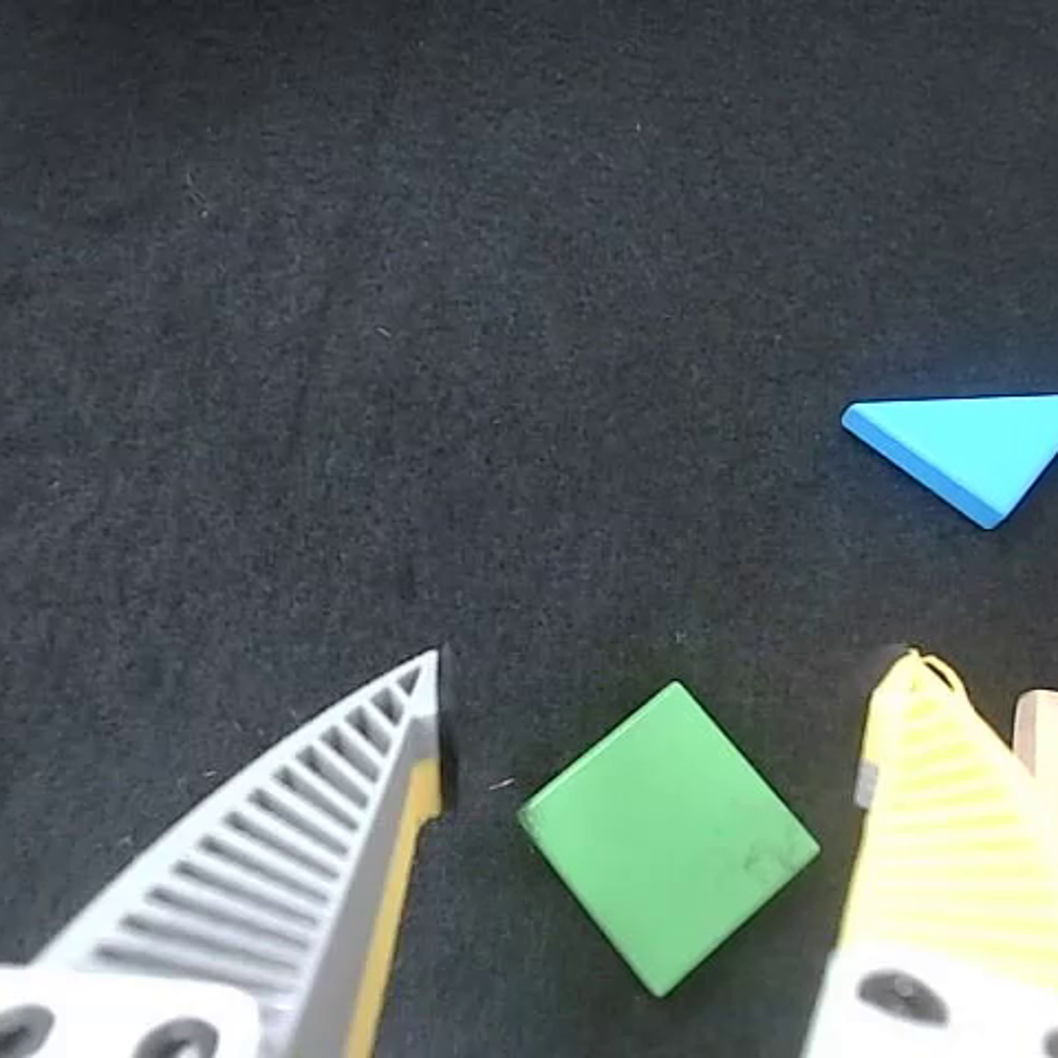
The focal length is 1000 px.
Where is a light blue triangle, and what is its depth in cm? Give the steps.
Position in the image: (977, 441)
Edge pixels: (970, 398), (974, 524)
Span in pixels = sqrt((974 - 970)**2 + (524 - 398)**2) = 126 px
True span ~ 2.4 cm
Depth = focal length * true span / span in pixels = 1000 * 2.4 / 126 = 19.0 cm
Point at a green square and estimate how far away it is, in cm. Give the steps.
Position in the image: (668, 834)
Edge pixels: (583, 909), (752, 767)
Span in pixels = sqrt((752 - 583)**2 + (909 - 767)**2) = 221 px
True span ~ 3.5 cm
Depth = focal length * true span / span in pixels = 1000 * 3.5 / 221 = 15.8 cm
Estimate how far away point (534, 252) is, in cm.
21.3
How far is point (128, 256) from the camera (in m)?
0.21
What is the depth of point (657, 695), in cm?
17.8
